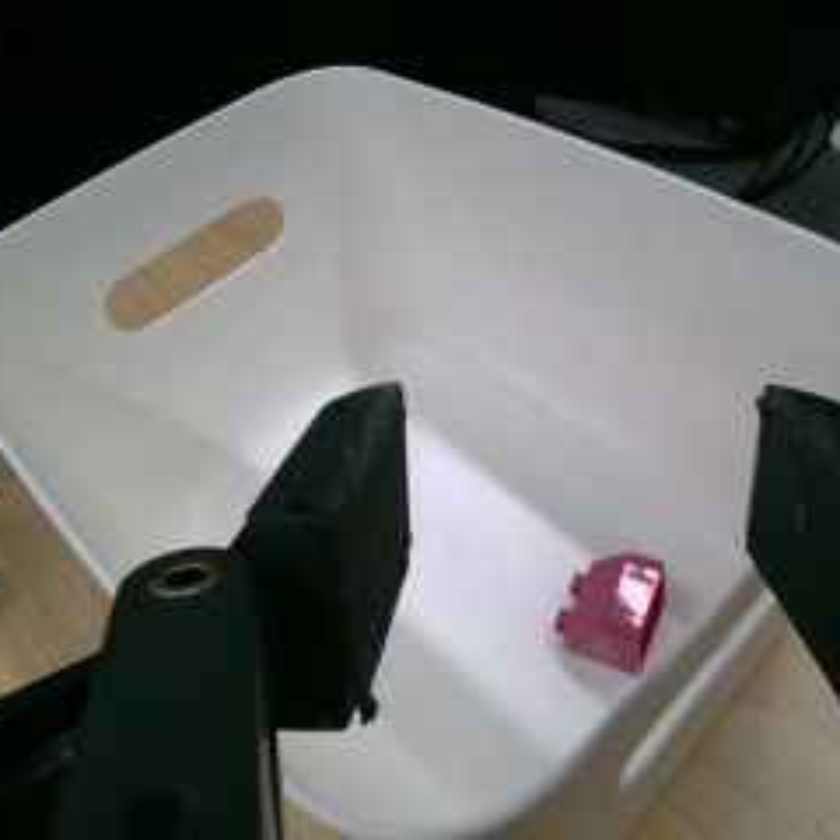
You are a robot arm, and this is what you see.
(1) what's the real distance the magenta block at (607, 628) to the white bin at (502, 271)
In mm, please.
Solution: Straight line: 150mm.
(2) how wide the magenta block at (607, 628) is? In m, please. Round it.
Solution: Best guess: 0.03m.
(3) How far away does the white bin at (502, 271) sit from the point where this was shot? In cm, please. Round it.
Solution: The camera is 32cm from the white bin at (502, 271).
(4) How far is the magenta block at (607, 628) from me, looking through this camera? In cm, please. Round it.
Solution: It's about 27cm away.
